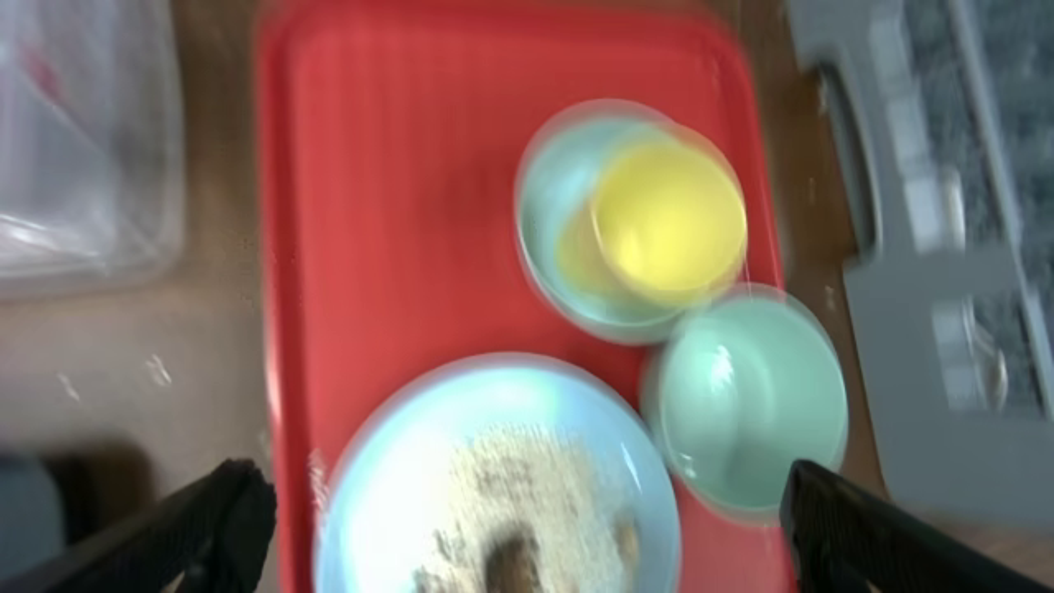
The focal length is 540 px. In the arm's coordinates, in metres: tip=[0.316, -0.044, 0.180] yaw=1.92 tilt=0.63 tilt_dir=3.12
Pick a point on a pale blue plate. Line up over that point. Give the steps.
Pale blue plate: at (491, 389)
Where the gripper would land: (432, 408)
Offset right in the image ≈ 0.031 m
Offset up in the image ≈ 0.009 m
Image right, in the arm's axes = (cos(yaw), sin(yaw)) = (cos(1.92), sin(1.92)) = (-0.342, 0.940)
Image up, in the arm's axes = (-sin(yaw), cos(yaw)) = (-0.940, -0.342)
Move = offset right × image right + offset up × image up = 0.031 × (-0.342, 0.940) + 0.009 × (-0.940, -0.342) = (-0.019, 0.026) m
New position = tip + move = (0.316, -0.044) + (-0.019, 0.026) = (0.297, -0.018) m
Length of the move = √((-0.019)² + 0.026²) = 0.032 m
Lined up already (within 0.02 m)? 0.032 ≥ 0.02, so no
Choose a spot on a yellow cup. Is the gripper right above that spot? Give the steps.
Yellow cup: at (652, 239)
Where the gripper would land: (432, 408)
Offset right in the image ≈ 0.105 m
Offset up in the image ≈ 0.086 m
Image right, in the arm's axes = (cos(yaw), sin(yaw)) = (cos(1.92), sin(1.92)) = (-0.342, 0.940)
Image up, in the arm's axes = (-sin(yaw), cos(yaw)) = (-0.940, -0.342)
Move = offset right × image right + offset up × image up = 0.105 × (-0.342, 0.940) + 0.086 × (-0.940, -0.342) = (-0.117, 0.069) m
New position = tip + move = (0.316, -0.044) + (-0.117, 0.069) = (0.199, 0.025) m
Length of the move = √((-0.117)² + 0.069²) = 0.136 m
Lined up (within 0.02 m)? 0.136 ≥ 0.02, so no
